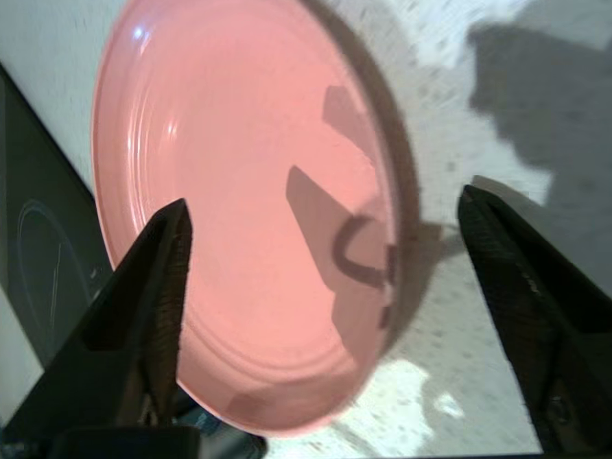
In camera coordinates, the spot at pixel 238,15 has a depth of 7.2 in.
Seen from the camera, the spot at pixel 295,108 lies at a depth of 7.0 in.
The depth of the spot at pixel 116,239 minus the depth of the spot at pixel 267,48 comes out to 4.3 in.
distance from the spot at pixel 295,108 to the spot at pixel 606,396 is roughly 5.6 in
